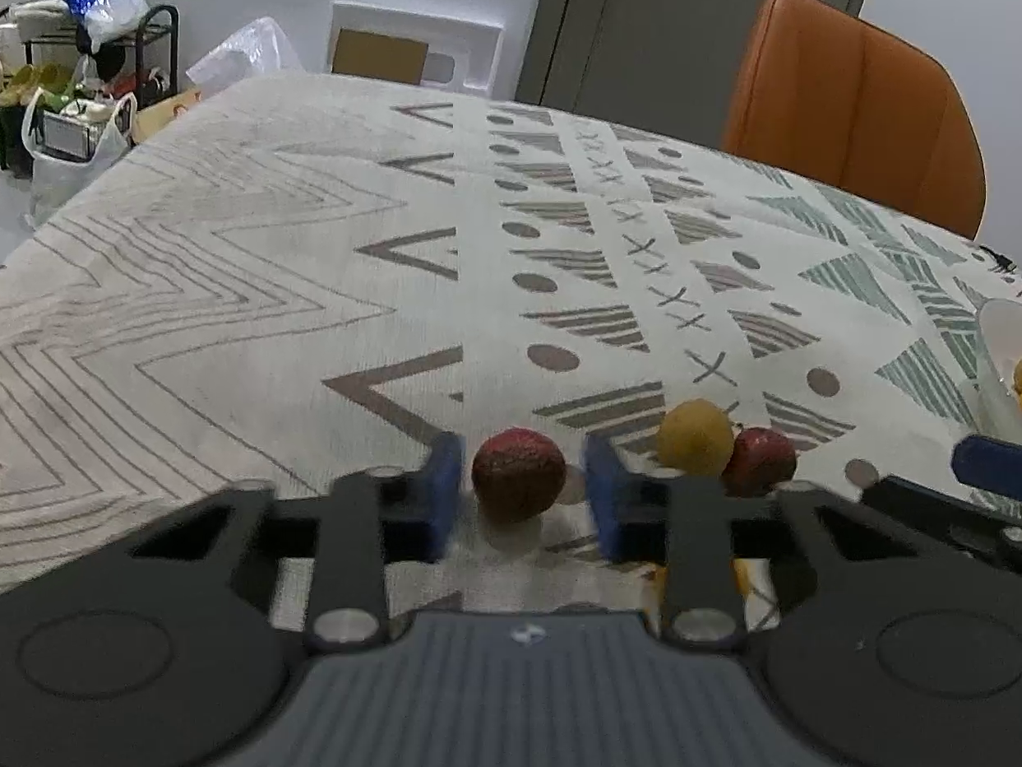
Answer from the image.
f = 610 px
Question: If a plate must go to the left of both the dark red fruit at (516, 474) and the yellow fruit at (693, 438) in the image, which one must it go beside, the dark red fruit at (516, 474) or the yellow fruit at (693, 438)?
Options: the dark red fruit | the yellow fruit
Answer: the dark red fruit

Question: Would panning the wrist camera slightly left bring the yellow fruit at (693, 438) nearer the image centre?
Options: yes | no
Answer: no

